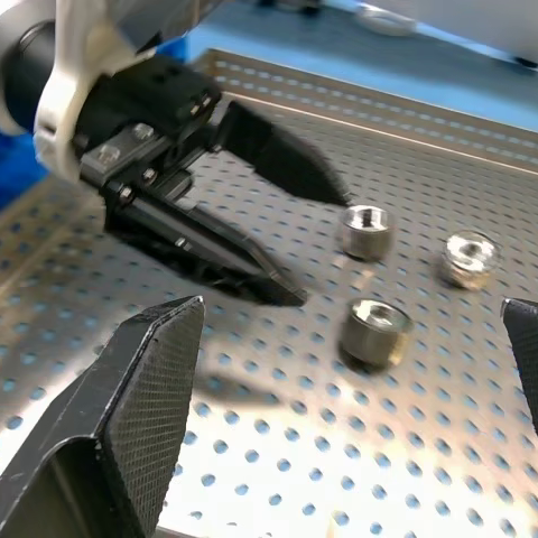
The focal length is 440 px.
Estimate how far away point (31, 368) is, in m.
0.205
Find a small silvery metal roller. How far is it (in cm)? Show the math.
Pixel: (472, 258)
Endpoints: (464, 287), (477, 232)
Size in pixels = √((477 - 464)² + (287 - 232)²) = 57 px
Actual size ≈ 4.0 cm
Depth = focal length × actual size / size in pixels = 440 × 4.0 / 57 = 30.9 cm
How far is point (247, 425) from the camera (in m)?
0.205
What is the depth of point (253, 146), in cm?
22.3
